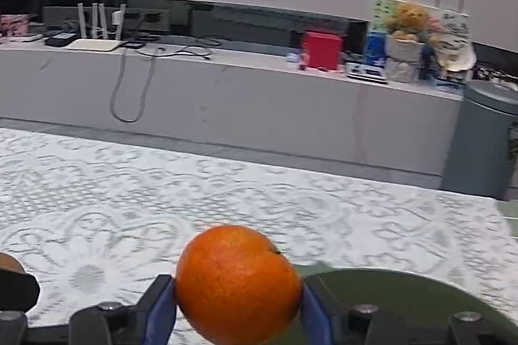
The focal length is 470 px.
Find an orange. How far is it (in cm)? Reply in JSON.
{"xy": [238, 291], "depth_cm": 13.2}
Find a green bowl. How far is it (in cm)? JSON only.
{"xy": [428, 303], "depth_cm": 28.5}
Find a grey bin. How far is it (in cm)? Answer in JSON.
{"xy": [494, 115], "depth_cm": 131.0}
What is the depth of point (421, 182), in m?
1.62
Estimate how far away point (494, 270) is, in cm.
43.8
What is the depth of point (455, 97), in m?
1.54
